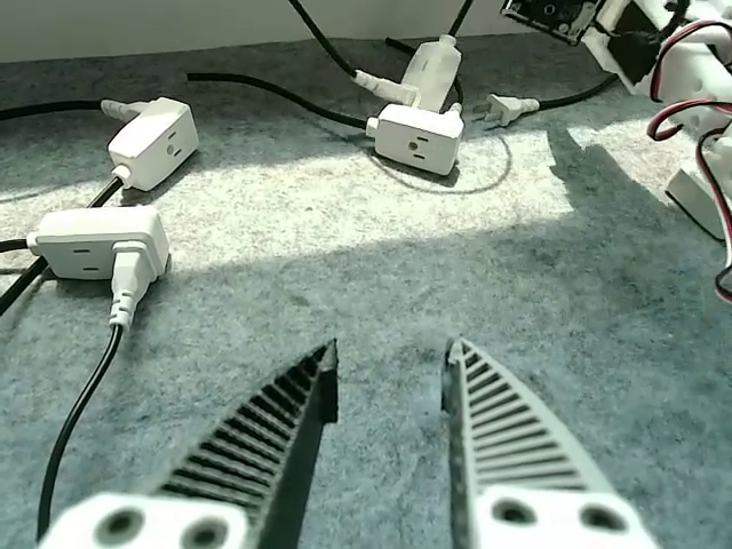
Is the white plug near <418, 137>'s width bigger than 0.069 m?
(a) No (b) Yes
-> a
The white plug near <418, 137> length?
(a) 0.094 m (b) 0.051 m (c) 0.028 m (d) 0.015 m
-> b
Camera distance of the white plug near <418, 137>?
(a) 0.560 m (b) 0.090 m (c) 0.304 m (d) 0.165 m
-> c
